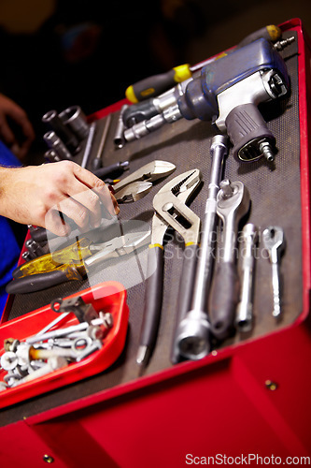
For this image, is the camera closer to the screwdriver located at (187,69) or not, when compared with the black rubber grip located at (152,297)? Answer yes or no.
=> No
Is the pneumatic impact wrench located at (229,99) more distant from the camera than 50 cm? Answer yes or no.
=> Yes
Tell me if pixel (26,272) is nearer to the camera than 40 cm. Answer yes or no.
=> No
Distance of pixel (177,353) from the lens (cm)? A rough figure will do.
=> It's about 73 cm away.
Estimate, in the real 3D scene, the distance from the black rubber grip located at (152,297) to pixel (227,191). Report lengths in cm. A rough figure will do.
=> Close to 16 cm.
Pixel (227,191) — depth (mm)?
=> Looks like 835 mm.
